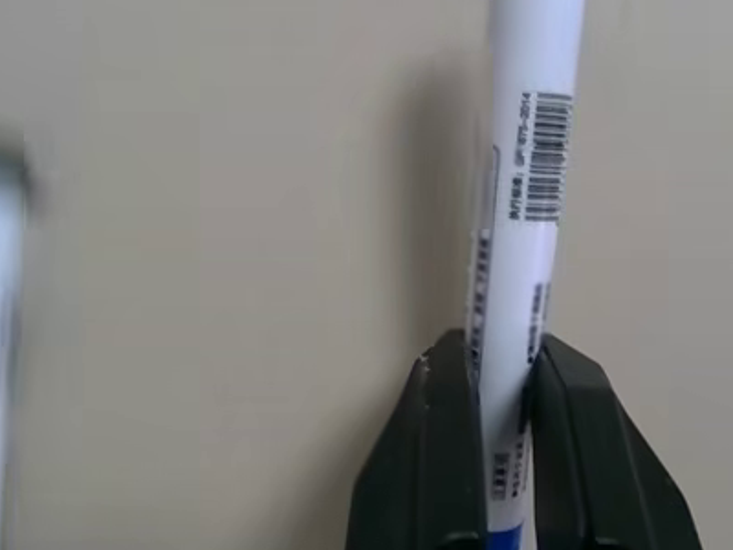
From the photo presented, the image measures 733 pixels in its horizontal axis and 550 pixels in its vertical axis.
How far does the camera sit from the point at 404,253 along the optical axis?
142mm

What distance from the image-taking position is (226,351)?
0.14 m

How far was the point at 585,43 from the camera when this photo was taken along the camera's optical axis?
14.1 cm

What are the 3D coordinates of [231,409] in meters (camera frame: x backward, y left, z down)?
(-0.143, 0.026, 0.027)

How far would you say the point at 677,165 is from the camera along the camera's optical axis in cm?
13.8

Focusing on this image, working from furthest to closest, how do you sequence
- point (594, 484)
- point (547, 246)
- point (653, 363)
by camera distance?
point (653, 363) → point (547, 246) → point (594, 484)

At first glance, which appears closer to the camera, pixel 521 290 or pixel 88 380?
pixel 521 290

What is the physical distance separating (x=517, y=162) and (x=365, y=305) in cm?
4.9

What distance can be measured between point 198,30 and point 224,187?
0.03 metres

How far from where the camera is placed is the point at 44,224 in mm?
147

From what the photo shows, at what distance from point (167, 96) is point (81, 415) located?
0.212 feet

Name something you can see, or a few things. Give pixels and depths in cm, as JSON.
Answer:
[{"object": "blue-capped marker", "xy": [532, 154], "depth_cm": 10.4}]

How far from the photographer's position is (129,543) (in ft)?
0.47

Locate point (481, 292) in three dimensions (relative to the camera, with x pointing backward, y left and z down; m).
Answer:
(-0.112, -0.018, 0.003)

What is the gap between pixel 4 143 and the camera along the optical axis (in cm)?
14.8

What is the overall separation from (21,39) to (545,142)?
0.11 m

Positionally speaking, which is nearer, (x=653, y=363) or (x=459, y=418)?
(x=459, y=418)

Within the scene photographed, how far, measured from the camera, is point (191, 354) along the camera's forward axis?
0.14 m
